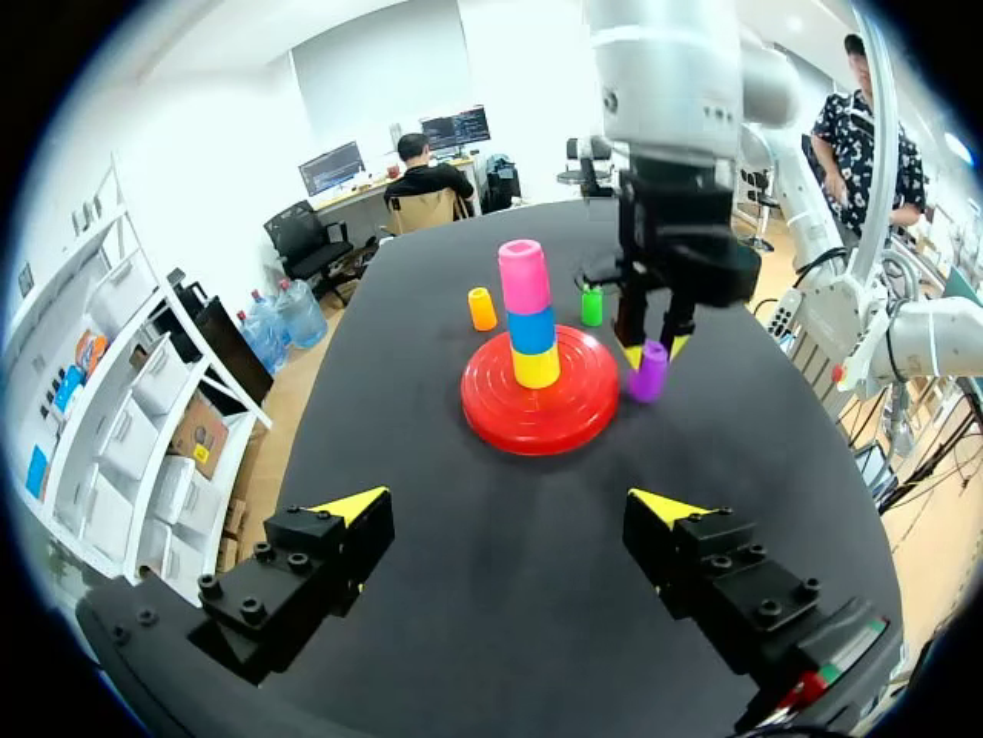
[request] For which would a laser rangefinder at the camera measure a shorter light flight time: the green cylinder @ (592, 300) or the pink cylinder @ (524, 272)? Return JSON.
[reply] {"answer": "the pink cylinder"}
[request] Suppose a leash fixed at the camera lets a toy go as far as the pink cylinder @ (524, 272) at most. Could the toy get to the green cylinder @ (592, 300)? Return JSON.
[reply] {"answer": "no"}
